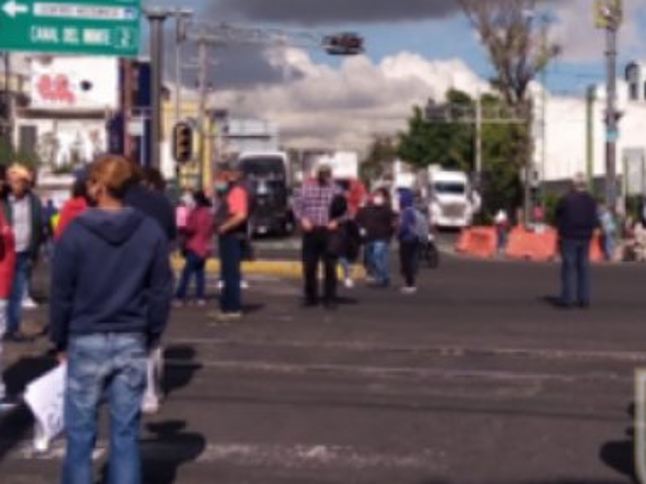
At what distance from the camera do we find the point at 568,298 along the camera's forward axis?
19.2m

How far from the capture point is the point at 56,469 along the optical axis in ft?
28.0

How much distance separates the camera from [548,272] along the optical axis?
29393 mm

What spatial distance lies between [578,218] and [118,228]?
1227 cm

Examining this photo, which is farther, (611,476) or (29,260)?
(29,260)

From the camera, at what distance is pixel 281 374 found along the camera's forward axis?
1243cm

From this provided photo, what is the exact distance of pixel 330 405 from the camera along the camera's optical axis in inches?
426

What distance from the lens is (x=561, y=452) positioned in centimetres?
908

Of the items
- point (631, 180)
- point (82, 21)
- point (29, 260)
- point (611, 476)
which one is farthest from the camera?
point (631, 180)

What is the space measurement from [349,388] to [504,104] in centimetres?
4903

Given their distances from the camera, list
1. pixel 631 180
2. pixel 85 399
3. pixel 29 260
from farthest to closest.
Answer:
pixel 631 180 → pixel 29 260 → pixel 85 399

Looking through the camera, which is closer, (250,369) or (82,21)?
(250,369)

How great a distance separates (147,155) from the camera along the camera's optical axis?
27.6m

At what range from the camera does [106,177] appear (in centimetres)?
699

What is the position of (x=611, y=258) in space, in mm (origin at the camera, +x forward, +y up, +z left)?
(38689, -453, -7675)

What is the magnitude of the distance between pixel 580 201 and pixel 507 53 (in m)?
39.2

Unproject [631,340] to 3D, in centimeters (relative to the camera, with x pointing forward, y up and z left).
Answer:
(1548, -105, -329)

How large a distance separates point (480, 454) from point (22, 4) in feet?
43.4

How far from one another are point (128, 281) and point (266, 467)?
221 centimetres

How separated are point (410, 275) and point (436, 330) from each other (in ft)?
21.4

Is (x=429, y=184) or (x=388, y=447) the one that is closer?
(x=388, y=447)

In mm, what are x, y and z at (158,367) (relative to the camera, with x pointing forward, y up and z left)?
(10989, -948, 1235)

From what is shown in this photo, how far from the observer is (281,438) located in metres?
9.50
